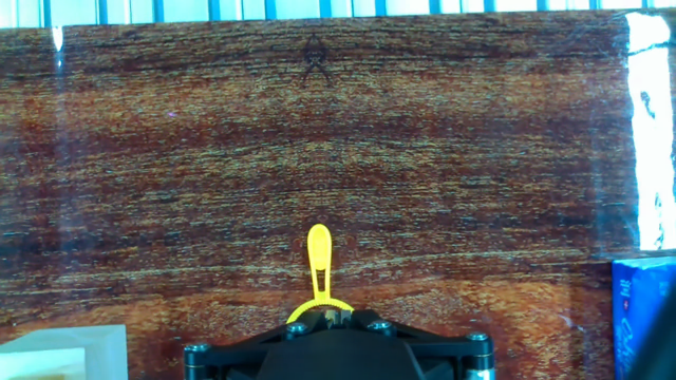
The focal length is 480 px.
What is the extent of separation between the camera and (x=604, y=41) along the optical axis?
1.131ft

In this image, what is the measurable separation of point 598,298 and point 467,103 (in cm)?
16.6

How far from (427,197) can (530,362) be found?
136 mm

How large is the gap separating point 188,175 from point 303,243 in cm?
9.2

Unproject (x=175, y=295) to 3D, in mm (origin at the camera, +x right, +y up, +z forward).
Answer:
(-114, -67, 328)

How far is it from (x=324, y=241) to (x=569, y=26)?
23.3cm

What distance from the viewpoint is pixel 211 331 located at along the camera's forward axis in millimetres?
328

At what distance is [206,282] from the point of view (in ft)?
1.078

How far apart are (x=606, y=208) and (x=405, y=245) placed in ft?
0.481

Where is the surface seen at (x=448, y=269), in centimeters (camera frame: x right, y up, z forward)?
(7.5, -5.1, 33.6)

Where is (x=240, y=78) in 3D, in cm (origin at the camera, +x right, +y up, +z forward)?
(-7.1, 8.3, 33.3)

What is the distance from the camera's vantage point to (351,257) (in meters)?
0.333

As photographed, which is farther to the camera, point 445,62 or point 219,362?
point 445,62

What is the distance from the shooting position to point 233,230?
1.084ft

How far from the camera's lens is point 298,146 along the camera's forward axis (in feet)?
1.096

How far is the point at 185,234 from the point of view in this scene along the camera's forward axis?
0.329m

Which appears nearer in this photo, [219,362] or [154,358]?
[219,362]

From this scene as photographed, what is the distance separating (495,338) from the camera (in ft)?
1.099

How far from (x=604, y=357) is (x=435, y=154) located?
18.7 cm

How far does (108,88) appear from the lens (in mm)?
329

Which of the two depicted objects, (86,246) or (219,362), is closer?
(219,362)
